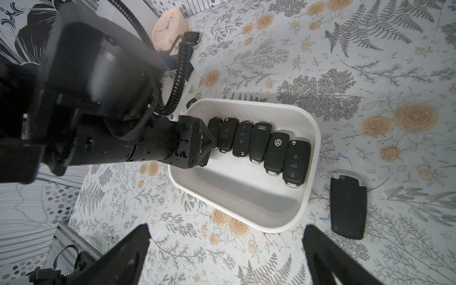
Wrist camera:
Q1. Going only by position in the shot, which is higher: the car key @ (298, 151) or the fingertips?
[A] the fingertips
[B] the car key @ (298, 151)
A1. [B]

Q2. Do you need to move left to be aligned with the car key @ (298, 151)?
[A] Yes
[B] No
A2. [B]

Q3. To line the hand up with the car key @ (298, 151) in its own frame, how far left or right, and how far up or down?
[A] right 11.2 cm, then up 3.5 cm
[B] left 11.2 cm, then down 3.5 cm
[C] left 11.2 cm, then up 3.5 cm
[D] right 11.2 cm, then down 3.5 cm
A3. [D]

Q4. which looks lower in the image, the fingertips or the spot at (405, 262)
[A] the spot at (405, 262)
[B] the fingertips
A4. [A]

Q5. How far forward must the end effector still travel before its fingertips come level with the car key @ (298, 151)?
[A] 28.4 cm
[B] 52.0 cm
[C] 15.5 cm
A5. [C]

